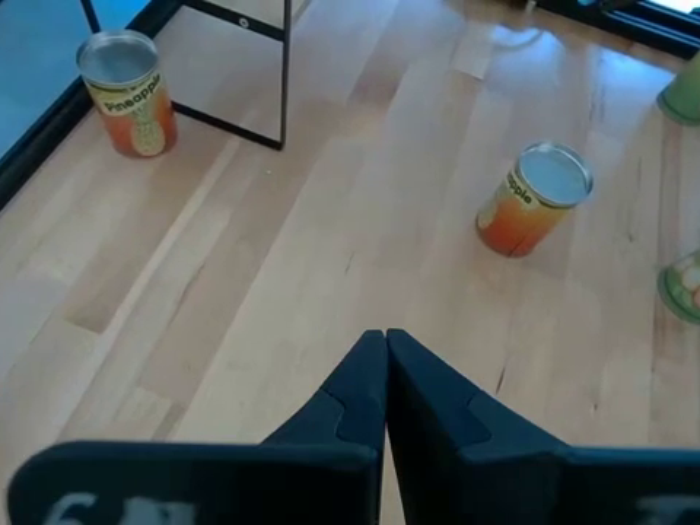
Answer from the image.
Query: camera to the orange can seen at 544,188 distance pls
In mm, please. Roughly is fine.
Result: approximately 399 mm
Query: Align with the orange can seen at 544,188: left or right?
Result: right
